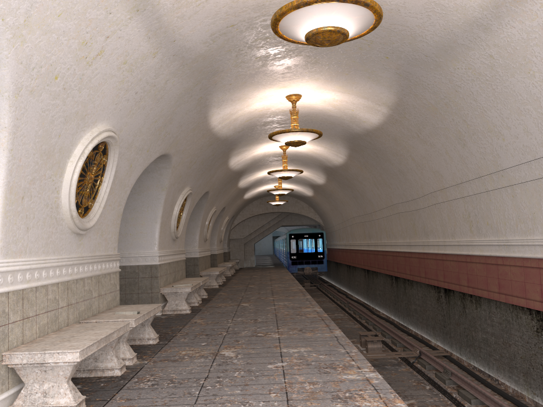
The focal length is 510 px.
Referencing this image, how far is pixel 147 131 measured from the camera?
7015mm

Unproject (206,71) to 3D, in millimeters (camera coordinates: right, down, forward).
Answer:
(-876, -1779, 6916)

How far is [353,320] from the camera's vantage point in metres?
15.7

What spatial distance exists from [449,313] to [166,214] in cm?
599

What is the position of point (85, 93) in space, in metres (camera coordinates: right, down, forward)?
(-1.74, -1.04, 4.82)

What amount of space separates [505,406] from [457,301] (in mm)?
3598

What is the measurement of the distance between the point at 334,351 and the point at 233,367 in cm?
129

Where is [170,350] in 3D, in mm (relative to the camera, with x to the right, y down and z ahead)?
(-1264, 1836, 6404)

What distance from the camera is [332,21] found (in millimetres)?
4427

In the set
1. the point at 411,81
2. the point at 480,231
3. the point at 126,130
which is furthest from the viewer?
the point at 480,231

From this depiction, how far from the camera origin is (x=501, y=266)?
302 inches

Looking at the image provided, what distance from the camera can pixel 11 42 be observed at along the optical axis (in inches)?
137

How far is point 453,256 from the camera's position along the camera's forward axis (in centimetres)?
958

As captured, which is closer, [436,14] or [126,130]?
[436,14]

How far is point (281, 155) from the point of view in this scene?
15818 mm

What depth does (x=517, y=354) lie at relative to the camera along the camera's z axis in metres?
7.48

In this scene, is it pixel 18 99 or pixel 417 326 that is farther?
pixel 417 326

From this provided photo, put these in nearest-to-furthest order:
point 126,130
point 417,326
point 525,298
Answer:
point 126,130 < point 525,298 < point 417,326

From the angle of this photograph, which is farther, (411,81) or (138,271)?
(138,271)

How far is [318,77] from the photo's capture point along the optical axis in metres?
8.51

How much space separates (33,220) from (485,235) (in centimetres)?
657

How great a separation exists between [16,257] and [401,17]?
4.78 meters

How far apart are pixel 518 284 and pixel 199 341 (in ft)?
14.7
